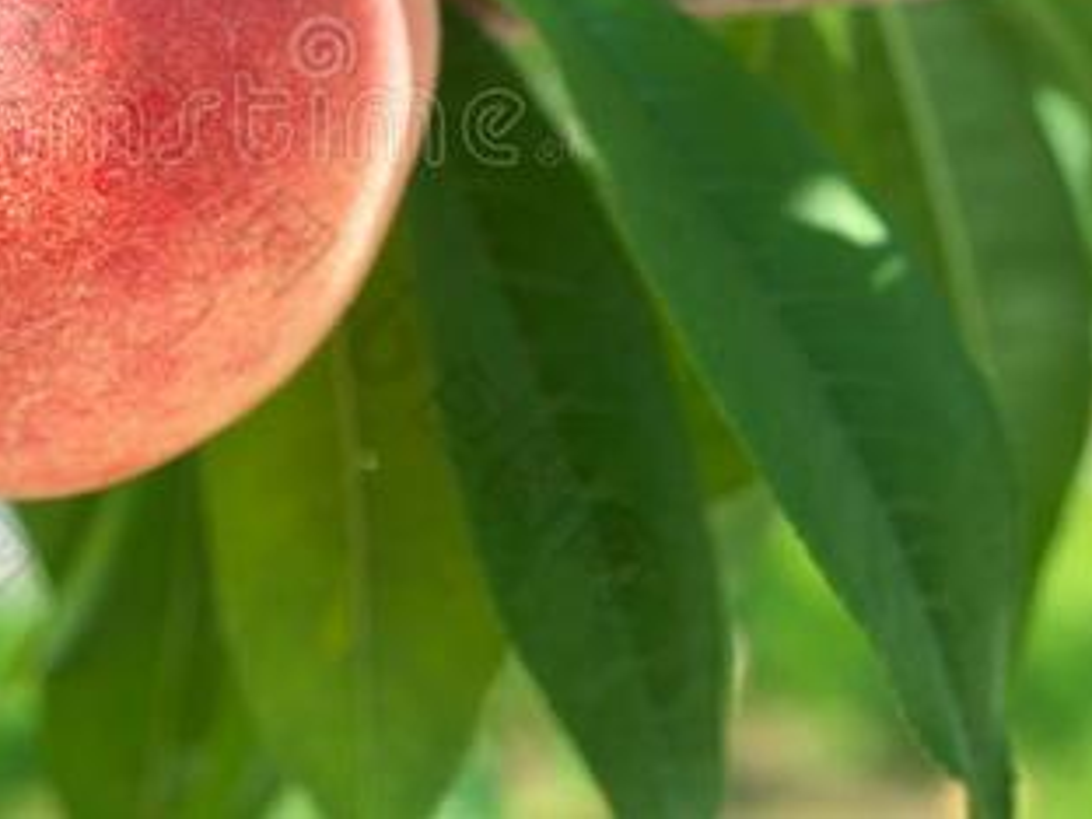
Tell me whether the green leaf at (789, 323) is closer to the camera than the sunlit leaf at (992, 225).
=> Yes
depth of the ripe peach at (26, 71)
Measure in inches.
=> 16.1in
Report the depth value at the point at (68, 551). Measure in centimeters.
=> 55.7cm
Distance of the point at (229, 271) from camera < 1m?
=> Yes
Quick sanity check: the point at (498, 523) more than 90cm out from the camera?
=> No
